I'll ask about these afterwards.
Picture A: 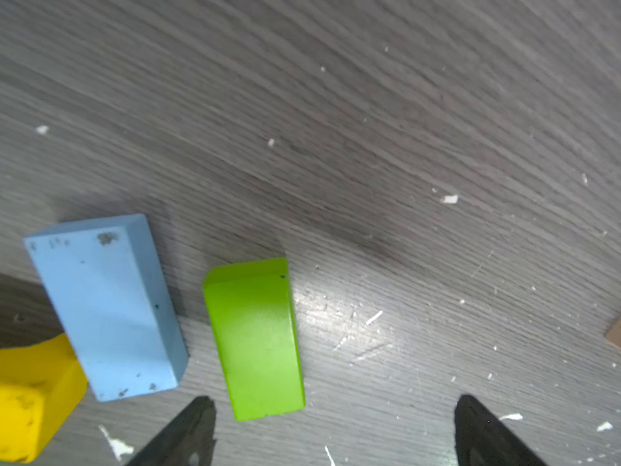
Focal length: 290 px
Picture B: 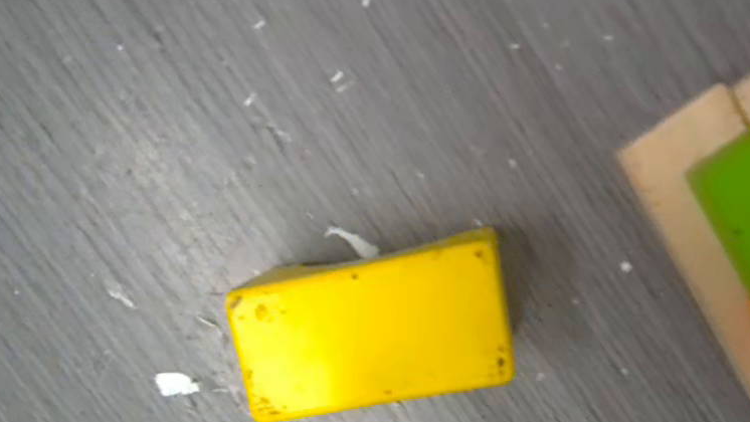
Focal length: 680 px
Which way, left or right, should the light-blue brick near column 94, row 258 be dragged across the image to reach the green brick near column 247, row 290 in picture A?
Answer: right
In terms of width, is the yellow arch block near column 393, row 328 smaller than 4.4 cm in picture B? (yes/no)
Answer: yes
